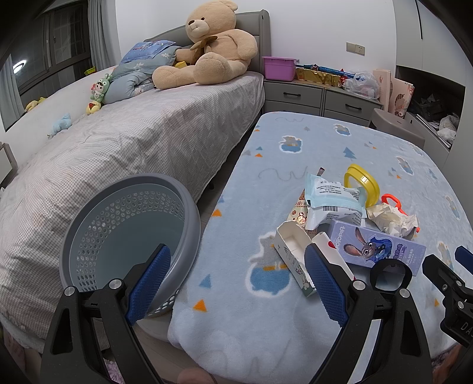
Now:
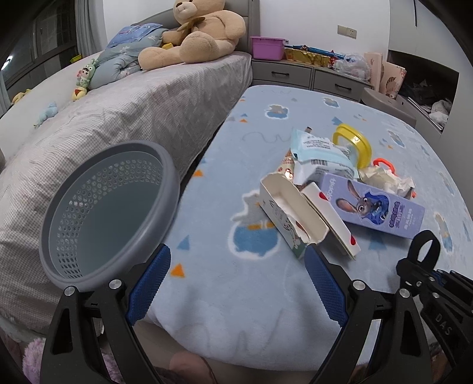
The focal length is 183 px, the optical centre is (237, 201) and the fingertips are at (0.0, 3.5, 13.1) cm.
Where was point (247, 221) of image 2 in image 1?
[262, 263]
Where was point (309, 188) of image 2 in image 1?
[319, 237]
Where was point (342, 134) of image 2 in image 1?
[352, 175]
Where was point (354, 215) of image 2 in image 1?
[359, 258]
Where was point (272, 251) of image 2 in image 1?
[283, 290]
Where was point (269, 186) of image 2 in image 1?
[283, 233]
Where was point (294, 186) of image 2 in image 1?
[306, 234]
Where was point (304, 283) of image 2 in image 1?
[310, 317]
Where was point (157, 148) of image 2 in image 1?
[177, 186]
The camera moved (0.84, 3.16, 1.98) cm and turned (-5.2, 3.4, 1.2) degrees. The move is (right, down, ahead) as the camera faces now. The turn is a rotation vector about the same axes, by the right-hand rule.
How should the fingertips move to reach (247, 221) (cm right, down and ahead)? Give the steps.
In image 1: (262, 263)
Lens distortion: too large to triangulate
Depth ~ 19.3 cm
Right of the camera = (x - centre x) * depth / focal length = (247 - 237) * 19.3 / 183 = 1.1 cm
Down from the camera = (y - centre y) * depth / focal length = (221 - 201) * 19.3 / 183 = 2.1 cm
Offset = (right, down, depth) - fingertips = (1.1, 2.1, 19.3) - (0.0, 3.5, 13.1) = (1.1, -1.4, 6.2) cm
Between the fingers? no
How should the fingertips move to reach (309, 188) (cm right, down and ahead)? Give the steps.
In image 1: (319, 237)
Lens distortion: too large to triangulate
Depth ~ 15.7 cm
Right of the camera ~ 6.5 cm
Down from the camera ~ -1.2 cm
Offset = (right, down, depth) - fingertips = (6.5, -1.2, 15.7) - (0.0, 3.5, 13.1) = (6.5, -4.7, 2.6) cm
Between the fingers? no
